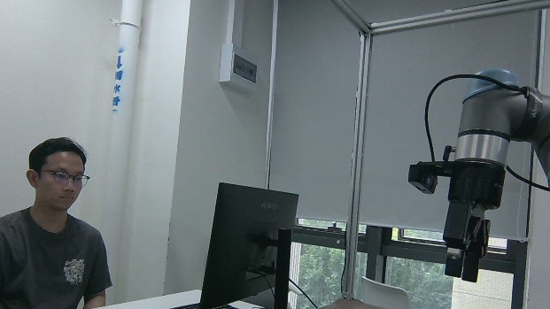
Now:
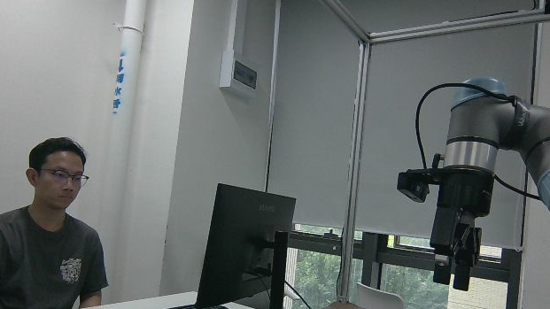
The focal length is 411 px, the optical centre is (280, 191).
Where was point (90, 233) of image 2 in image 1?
[93, 233]
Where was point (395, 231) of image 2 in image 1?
[399, 224]
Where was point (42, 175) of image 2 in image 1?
[43, 176]
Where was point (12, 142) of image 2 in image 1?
[12, 143]
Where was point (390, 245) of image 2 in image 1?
[394, 238]
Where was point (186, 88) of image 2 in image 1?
[185, 84]
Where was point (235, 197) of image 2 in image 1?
[237, 196]
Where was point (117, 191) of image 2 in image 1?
[119, 189]
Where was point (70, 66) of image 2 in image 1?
[68, 65]
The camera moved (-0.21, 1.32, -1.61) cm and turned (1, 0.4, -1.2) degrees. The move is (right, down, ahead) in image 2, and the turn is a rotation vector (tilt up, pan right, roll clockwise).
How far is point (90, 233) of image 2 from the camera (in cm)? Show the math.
Match in image 1: (93, 233)
Lens distortion: small
With the camera's turn undone = (93, 233) rotated by (-1, -0.4, 1.2) degrees = (88, 236)
Disparity in y = 236 − 233 = 3 px, too small to triangulate
Estimated depth ≈ 165.6 cm
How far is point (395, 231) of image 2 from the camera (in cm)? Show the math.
Match in image 1: (399, 224)
Lens distortion: small
With the camera's turn undone = (399, 224) rotated by (-1, -0.4, 1.2) degrees = (395, 234)
Disparity in y = 234 − 231 = 3 px, too small to triangulate
Estimated depth ≈ 258.0 cm
